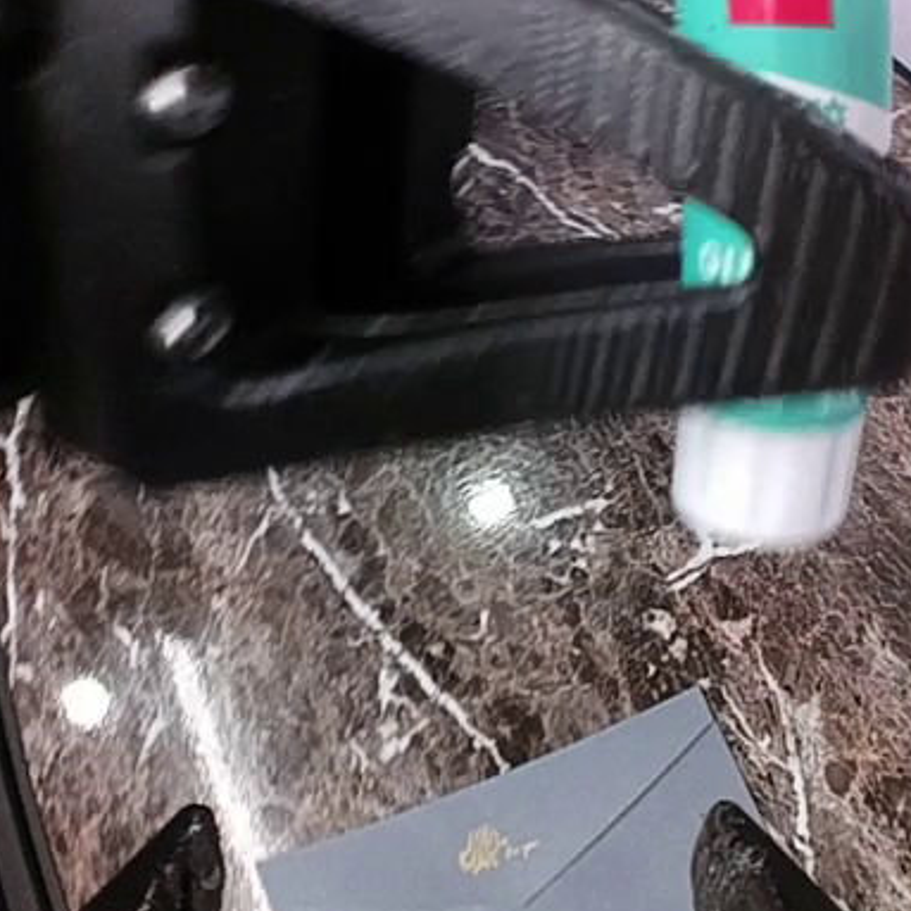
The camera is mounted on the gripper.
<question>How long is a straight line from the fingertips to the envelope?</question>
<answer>265 mm</answer>
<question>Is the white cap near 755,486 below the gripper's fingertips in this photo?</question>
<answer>no</answer>
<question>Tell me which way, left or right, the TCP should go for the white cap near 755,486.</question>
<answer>right</answer>
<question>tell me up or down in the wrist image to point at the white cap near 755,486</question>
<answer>up</answer>
